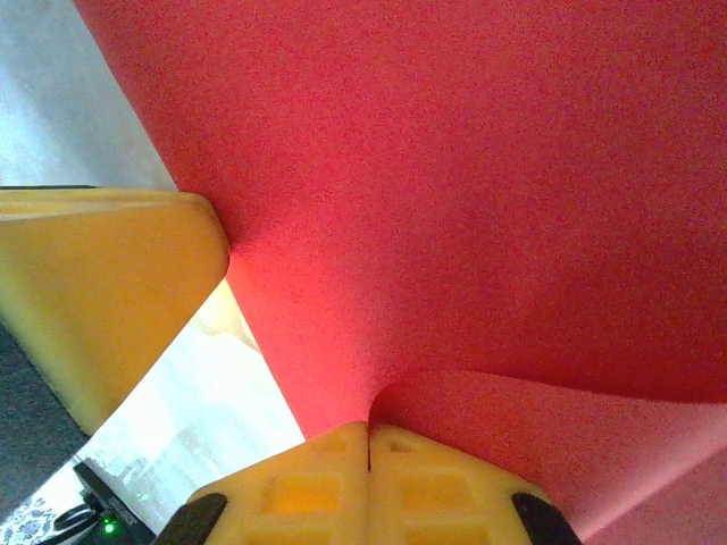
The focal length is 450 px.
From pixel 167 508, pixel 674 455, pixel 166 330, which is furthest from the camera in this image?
pixel 167 508

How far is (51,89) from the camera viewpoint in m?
0.117

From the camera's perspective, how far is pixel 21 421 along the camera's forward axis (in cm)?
6.2

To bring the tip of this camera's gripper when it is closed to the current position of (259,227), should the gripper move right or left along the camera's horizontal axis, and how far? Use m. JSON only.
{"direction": "left", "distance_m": 0.021}

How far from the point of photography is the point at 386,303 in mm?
75

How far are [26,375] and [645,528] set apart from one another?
0.297 ft

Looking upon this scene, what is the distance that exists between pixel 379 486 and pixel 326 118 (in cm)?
5.5

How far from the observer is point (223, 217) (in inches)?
3.67

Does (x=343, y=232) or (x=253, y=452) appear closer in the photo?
(x=343, y=232)

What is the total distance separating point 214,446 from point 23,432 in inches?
4.46

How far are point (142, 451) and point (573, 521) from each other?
0.818 ft

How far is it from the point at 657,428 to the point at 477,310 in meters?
0.026

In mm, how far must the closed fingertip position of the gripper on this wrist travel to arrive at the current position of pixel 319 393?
16

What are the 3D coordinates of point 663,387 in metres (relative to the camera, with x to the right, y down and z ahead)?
(0.036, 0.013, 0.053)

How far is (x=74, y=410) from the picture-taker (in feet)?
0.216

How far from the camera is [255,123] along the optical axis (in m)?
0.075

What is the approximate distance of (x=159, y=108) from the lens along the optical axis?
0.091 m

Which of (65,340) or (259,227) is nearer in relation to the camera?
(65,340)

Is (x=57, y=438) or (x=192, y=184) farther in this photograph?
(x=192, y=184)

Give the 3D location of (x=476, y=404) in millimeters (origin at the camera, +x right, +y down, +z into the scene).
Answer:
(18, 21, 72)

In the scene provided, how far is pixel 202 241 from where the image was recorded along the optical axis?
8.4cm

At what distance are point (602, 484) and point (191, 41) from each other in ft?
0.315

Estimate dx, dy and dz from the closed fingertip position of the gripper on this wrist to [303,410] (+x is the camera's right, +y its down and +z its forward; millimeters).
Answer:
(-15, -2, 17)

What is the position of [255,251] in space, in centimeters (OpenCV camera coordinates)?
(-2.2, -0.5, 9.2)

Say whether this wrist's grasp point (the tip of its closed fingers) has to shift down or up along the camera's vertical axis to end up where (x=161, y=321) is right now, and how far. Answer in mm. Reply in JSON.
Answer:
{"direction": "up", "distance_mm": 28}

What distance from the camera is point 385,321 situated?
0.077m

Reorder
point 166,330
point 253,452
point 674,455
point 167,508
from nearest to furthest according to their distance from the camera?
1. point 674,455
2. point 166,330
3. point 253,452
4. point 167,508
